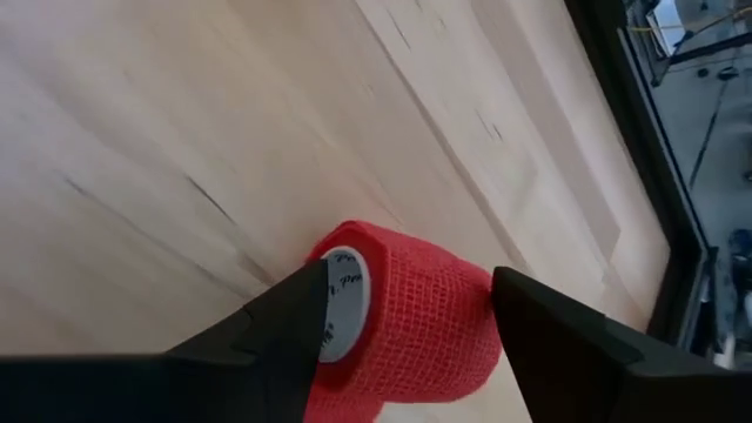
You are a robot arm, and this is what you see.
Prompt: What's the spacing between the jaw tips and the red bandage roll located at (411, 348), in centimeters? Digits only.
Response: 2.3

